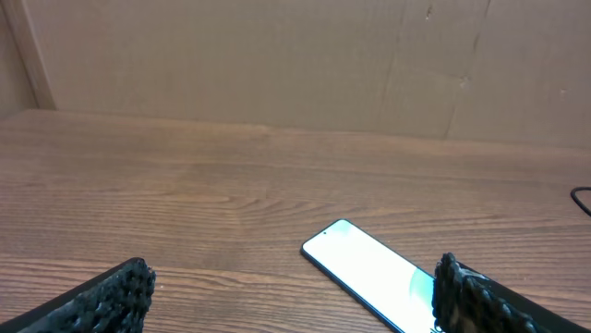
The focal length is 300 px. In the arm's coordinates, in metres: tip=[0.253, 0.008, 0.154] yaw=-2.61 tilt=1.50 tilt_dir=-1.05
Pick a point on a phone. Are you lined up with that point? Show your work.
Phone: at (370, 272)
Spot straight below the gripper: below the picture
Error right in the picture ~ 0.089 m
Error up in the picture ~ 0.141 m
Picture right, in the arm's axes = (cos(yaw), sin(yaw)) = (cos(-2.61), sin(-2.61)) = (-0.862, -0.507)
Picture up, in the arm's axes = (-sin(yaw), cos(yaw)) = (0.507, -0.862)
Move = error right * picture right + error up * picture up = 0.089 * (-0.862, -0.507) + 0.141 * (0.507, -0.862) = (-0.005, -0.167) m
New position = tip + move = (0.253, 0.008) + (-0.005, -0.167) = (0.248, -0.159) m
Distance to move = sqrt((-0.005)**2 + (-0.167)**2) = 0.167 m
Lined up (within 0.02 m)? 0.167 >= 0.02, so no
